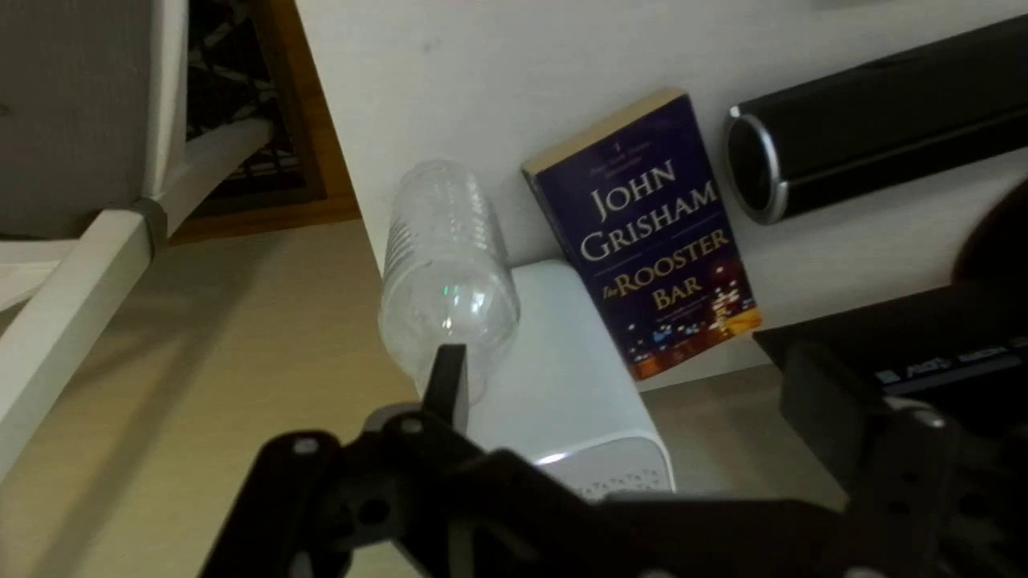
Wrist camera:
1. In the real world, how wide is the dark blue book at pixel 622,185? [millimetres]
Roughly 104 millimetres.
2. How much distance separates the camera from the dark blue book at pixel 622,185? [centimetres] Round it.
Around 37 centimetres.
